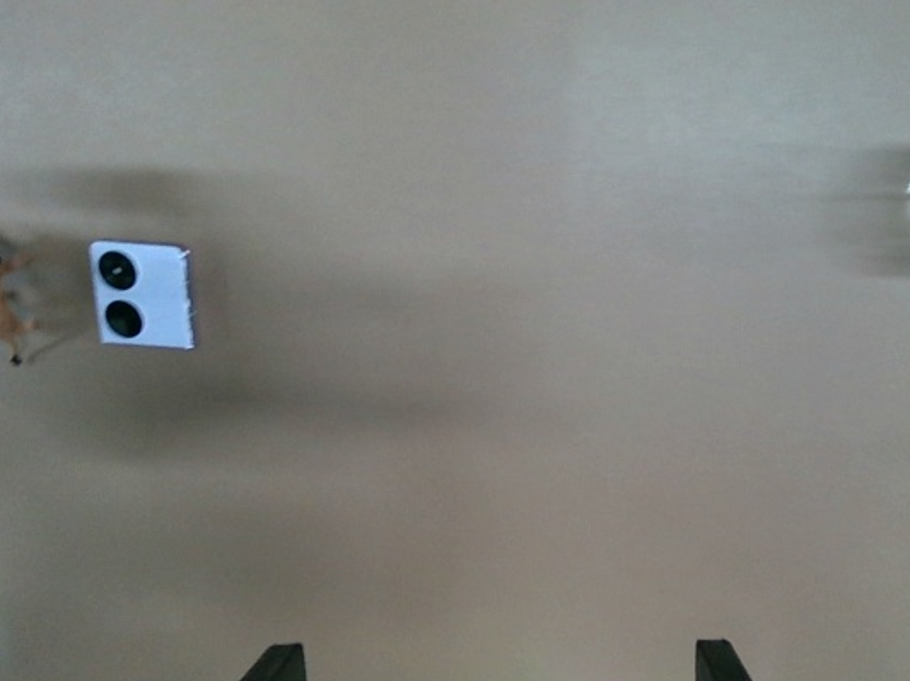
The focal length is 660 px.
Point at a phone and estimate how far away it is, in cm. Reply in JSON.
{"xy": [142, 296], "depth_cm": 53.7}
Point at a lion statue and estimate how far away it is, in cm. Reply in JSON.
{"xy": [0, 311], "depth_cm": 54.5}
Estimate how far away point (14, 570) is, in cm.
63.6
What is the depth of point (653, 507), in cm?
61.7
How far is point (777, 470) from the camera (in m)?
0.60
